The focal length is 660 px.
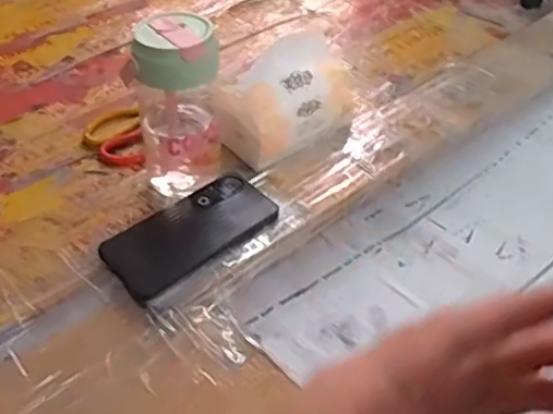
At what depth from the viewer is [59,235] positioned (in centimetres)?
65.1

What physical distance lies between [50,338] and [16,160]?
25.7 centimetres

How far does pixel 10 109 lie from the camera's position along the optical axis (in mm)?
814

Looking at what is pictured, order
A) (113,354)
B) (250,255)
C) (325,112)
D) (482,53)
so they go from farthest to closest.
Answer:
(482,53) > (325,112) > (250,255) > (113,354)

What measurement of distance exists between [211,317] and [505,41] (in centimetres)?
60.6

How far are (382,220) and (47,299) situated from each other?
0.370m

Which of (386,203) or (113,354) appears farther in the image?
(386,203)

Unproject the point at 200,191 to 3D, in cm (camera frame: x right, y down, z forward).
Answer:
(-8.0, -1.7, 67.5)

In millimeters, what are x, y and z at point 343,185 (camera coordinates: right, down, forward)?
(68, -24, 696)

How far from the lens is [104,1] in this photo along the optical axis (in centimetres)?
105.8

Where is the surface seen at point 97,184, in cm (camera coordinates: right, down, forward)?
(-19.7, -2.5, 71.0)

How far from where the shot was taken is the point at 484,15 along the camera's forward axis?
99.5cm

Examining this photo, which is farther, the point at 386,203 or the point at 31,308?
the point at 386,203

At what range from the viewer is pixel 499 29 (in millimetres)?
950

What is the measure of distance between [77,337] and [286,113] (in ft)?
1.009

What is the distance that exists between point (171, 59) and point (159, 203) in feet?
0.569

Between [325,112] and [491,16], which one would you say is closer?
[325,112]

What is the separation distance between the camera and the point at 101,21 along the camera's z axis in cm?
99.2

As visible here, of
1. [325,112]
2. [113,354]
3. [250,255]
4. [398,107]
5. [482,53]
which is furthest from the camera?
[482,53]

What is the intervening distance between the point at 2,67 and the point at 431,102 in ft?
1.928

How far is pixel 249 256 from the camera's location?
0.629m

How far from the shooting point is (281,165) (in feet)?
2.374

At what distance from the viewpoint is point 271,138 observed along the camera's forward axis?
0.702 metres
